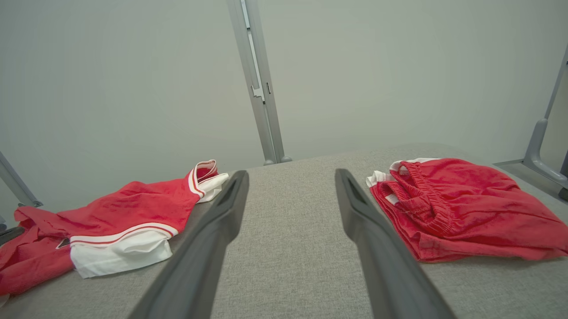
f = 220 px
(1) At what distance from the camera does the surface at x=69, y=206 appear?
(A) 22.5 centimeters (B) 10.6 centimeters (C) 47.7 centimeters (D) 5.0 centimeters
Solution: (C) 47.7 centimeters
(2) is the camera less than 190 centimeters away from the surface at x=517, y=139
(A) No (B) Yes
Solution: (B) Yes
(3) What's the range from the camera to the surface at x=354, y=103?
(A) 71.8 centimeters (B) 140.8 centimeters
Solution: (A) 71.8 centimeters
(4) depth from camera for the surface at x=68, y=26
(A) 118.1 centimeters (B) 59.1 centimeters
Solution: (B) 59.1 centimeters
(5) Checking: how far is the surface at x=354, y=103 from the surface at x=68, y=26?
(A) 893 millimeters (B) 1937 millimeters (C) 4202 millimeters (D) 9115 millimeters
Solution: (A) 893 millimeters
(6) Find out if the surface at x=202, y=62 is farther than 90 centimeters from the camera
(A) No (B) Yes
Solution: (A) No
